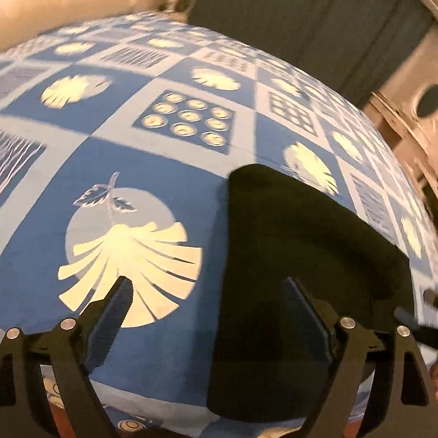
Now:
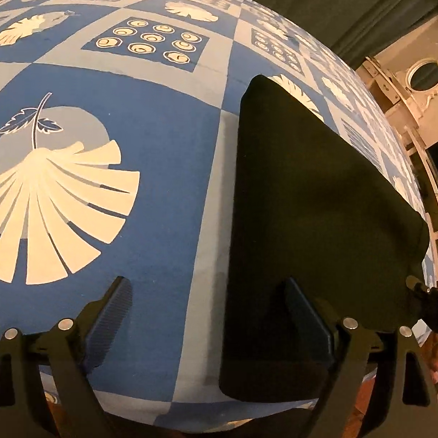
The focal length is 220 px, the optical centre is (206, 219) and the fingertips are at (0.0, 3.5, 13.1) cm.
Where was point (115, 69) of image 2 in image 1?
[165, 152]
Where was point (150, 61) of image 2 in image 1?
[193, 144]
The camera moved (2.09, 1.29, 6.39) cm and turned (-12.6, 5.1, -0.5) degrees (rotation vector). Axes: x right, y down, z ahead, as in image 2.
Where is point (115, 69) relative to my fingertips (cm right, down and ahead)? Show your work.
In image 1: (165, 152)
Lens distortion: too large to triangulate
Depth ≈ 16.9 cm
Right of the camera ≈ -9.2 cm
Down from the camera ≈ -15.2 cm
Offset = (right, down, depth) − fingertips = (-9.2, -15.2, 16.9) − (0.0, 3.5, 13.1) = (-9.2, -18.7, 3.8) cm
Between the fingers? no
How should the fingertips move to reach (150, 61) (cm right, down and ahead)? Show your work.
In image 1: (193, 144)
Lens distortion: too large to triangulate
Depth ≈ 19.1 cm
Right of the camera ≈ -6.2 cm
Down from the camera ≈ -17.5 cm
Offset = (right, down, depth) − fingertips = (-6.2, -17.5, 19.1) − (0.0, 3.5, 13.1) = (-6.2, -21.0, 6.0) cm
Between the fingers? no
